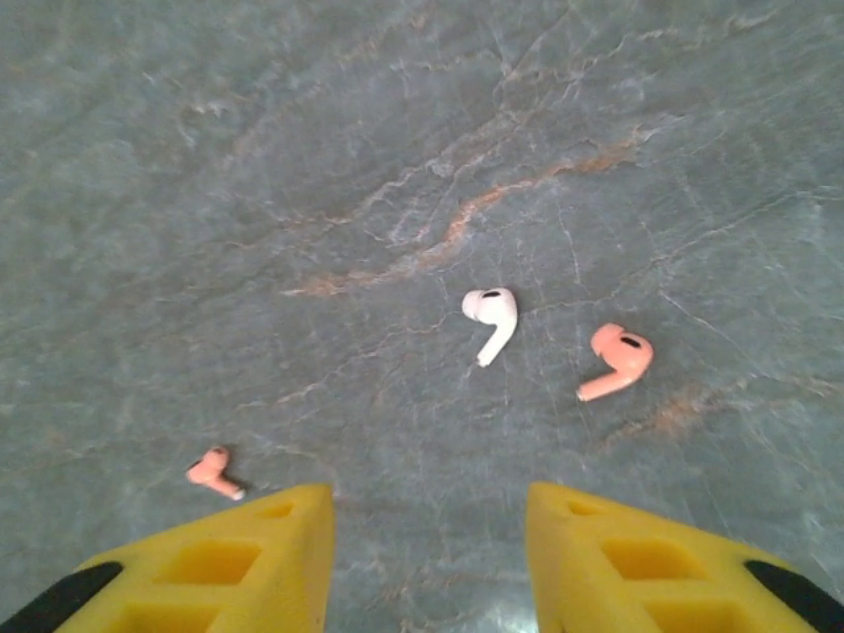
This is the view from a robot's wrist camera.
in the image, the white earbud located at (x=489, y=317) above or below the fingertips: above
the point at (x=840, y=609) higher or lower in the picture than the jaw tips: lower
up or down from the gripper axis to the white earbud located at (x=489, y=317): down
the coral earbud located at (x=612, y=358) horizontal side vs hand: right
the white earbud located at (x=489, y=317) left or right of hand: right
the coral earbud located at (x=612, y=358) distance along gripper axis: 0.092 metres
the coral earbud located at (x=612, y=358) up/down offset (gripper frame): 0.024 metres down
